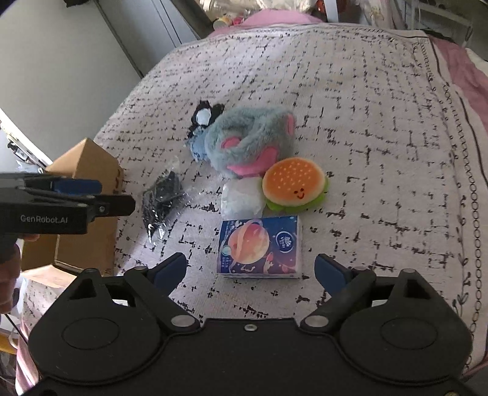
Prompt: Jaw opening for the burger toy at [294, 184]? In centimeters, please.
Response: about 6 centimeters

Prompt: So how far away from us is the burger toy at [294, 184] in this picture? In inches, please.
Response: about 8 inches

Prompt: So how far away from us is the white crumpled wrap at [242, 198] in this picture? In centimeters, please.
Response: about 22 centimeters

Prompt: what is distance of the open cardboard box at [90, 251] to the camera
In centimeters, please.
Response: about 23 centimeters

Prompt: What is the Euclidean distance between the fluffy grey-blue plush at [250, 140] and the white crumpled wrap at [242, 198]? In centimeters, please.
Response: about 6 centimeters

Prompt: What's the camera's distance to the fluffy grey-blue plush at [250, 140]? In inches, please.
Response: about 8 inches

